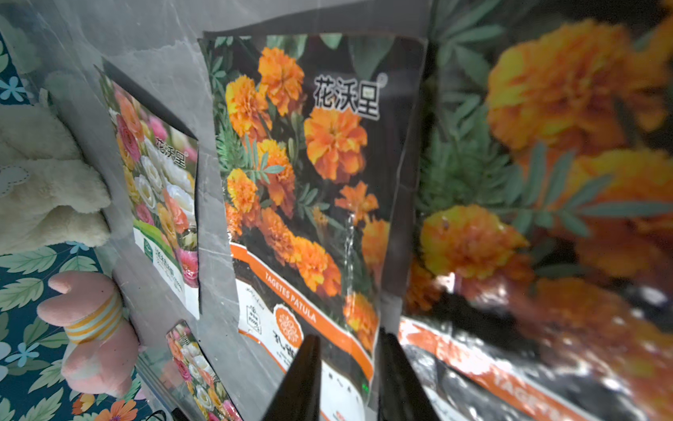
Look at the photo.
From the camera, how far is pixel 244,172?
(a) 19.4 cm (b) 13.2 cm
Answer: (b)
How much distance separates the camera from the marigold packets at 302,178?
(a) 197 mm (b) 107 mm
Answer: (b)
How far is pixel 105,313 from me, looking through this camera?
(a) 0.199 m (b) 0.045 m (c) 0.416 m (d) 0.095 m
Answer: (c)
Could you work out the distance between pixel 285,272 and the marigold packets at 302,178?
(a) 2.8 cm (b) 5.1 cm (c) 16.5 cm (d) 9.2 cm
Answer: (b)
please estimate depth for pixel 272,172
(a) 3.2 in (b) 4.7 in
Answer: (b)
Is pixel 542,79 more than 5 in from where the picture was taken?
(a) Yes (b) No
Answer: (b)
